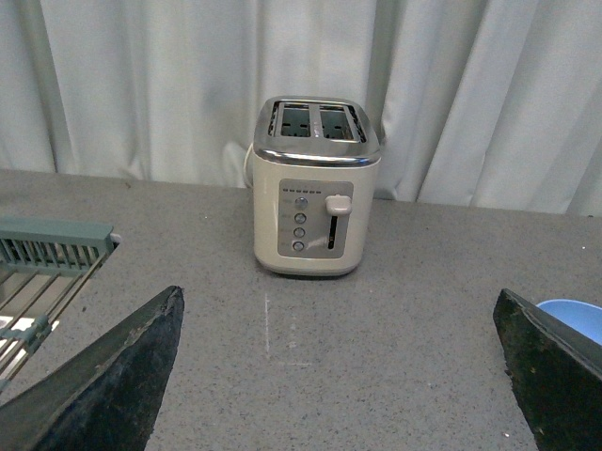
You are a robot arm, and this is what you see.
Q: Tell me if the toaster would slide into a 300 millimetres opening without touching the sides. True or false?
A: true
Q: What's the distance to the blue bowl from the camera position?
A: 427 millimetres
